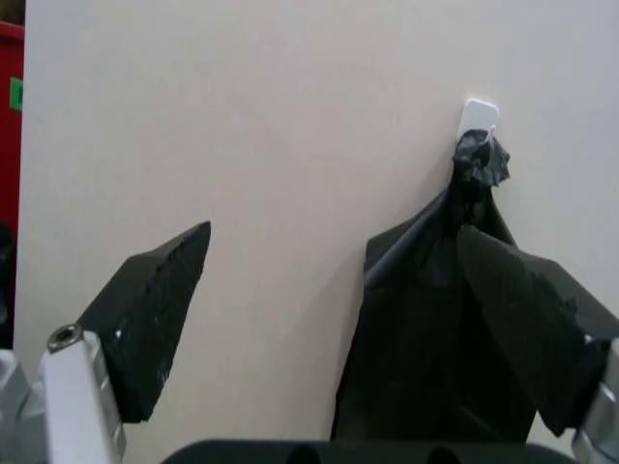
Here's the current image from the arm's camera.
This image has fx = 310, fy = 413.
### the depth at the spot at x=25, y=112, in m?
about 0.410 m

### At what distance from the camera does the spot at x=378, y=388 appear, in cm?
about 46.0 cm

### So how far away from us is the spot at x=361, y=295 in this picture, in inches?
about 18.7 in

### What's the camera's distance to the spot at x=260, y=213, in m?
about 0.446 m

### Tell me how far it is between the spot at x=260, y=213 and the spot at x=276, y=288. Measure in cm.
about 8.7 cm

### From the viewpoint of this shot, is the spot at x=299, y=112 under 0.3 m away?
no

